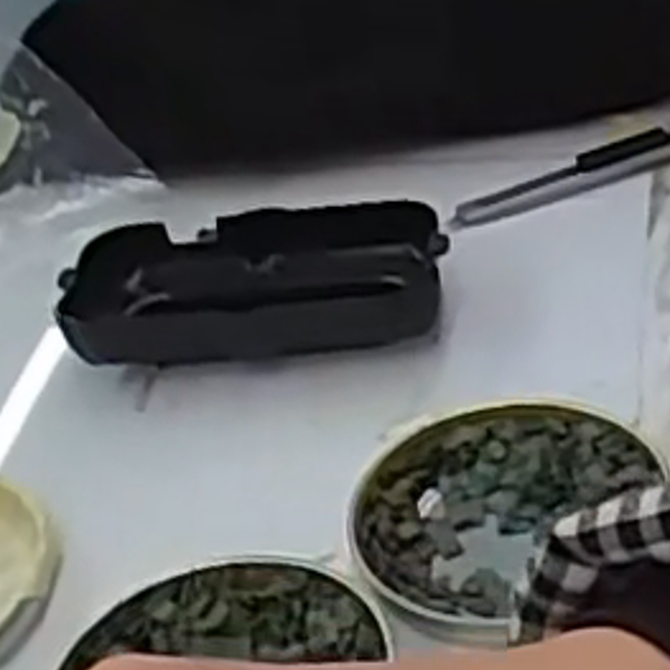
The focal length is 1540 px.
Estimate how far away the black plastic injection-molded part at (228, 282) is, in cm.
46.1
